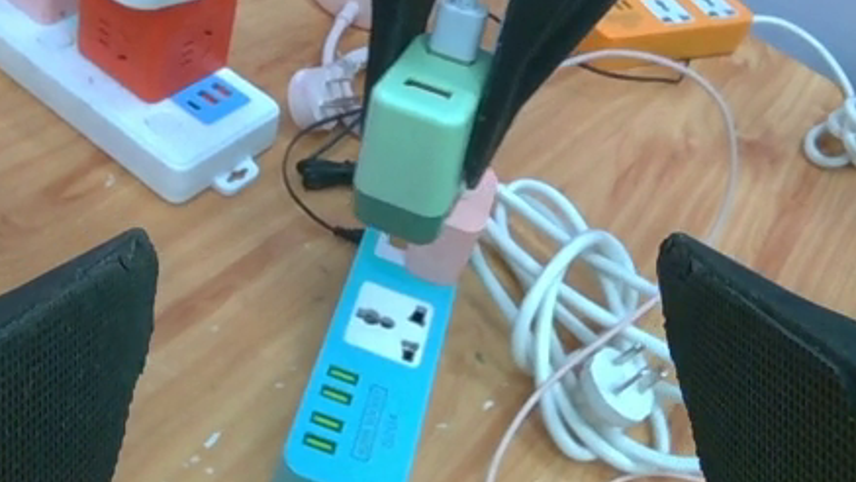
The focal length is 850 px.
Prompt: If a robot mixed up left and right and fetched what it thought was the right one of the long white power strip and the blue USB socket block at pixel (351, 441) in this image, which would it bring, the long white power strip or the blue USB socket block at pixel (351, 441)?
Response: the long white power strip

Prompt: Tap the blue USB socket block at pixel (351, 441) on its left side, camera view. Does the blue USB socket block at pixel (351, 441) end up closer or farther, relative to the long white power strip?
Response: farther

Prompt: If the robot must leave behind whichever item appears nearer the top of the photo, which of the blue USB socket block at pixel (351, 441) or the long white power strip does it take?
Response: the blue USB socket block

